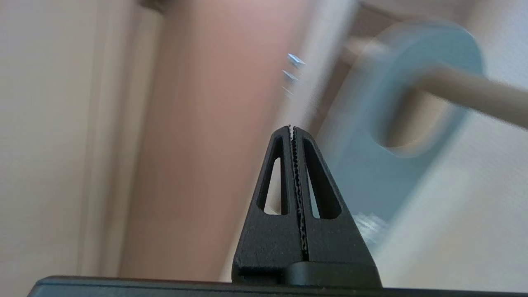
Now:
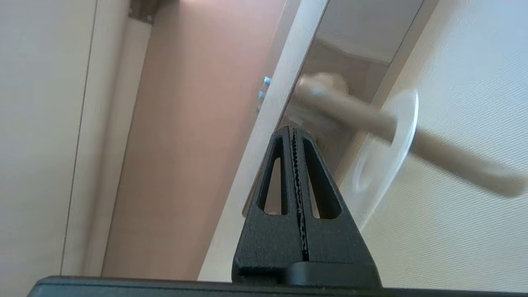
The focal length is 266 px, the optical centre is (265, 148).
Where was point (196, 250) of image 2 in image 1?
[217, 253]
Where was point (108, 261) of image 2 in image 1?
[124, 263]
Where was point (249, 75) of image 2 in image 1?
[273, 60]
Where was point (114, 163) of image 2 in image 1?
[127, 163]
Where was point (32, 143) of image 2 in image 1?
[42, 143]
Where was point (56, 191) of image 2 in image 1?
[69, 193]
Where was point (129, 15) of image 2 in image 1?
[139, 3]
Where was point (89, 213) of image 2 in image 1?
[103, 215]
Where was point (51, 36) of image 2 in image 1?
[56, 26]
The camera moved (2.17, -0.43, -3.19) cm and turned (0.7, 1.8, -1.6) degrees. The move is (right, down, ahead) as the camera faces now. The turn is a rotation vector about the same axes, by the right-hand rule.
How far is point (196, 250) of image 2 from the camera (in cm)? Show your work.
In image 1: (217, 253)
Lens distortion: small
Corrected for the turn = (217, 253) rotated by (-0.7, -1.8, 1.6) degrees = (205, 256)
Shift in x = 205 - 196 = 9 px, too small to triangulate
Estimated depth ~ 43.7 cm
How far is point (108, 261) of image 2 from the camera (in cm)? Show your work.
In image 1: (124, 263)
Lens distortion: small
Corrected for the turn = (124, 263) rotated by (-0.7, -1.8, 1.6) degrees = (109, 265)
Shift in y = 265 - 261 = 4 px, too small to triangulate
Estimated depth ~ 65.2 cm
